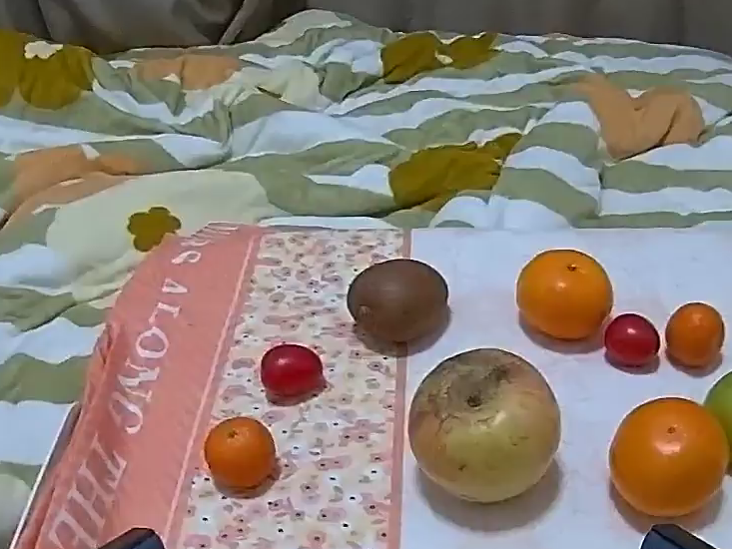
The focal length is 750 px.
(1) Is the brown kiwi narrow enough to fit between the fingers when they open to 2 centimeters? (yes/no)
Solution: no
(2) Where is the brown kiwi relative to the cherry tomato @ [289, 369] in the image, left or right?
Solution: right
